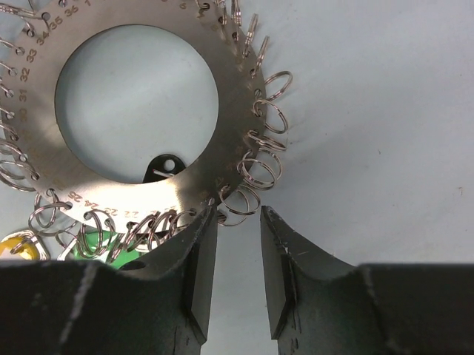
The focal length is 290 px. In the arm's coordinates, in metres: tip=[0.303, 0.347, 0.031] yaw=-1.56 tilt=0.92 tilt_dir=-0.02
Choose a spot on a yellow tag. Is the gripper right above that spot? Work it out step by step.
Yellow tag: at (28, 251)
Where the gripper would land: (236, 209)
Error right in the picture ~ -0.118 m
Error up in the picture ~ -0.024 m
Picture right, in the arm's axes = (cos(yaw), sin(yaw)) = (cos(-1.56), sin(-1.56)) = (0.011, -1.000)
Picture up, in the arm's axes = (-sin(yaw), cos(yaw)) = (1.000, 0.011)
Move = error right * picture right + error up * picture up = -0.118 * (0.011, -1.000) + (-0.024) * (1.000, 0.011) = (-0.025, 0.118) m
Target = tip + move = (0.303, 0.347) + (-0.025, 0.118) = (0.278, 0.465) m
Distance to move = sqrt((-0.025)**2 + 0.118**2) = 0.121 m
Lined up (within 0.02 m)? 0.121 >= 0.02, so no
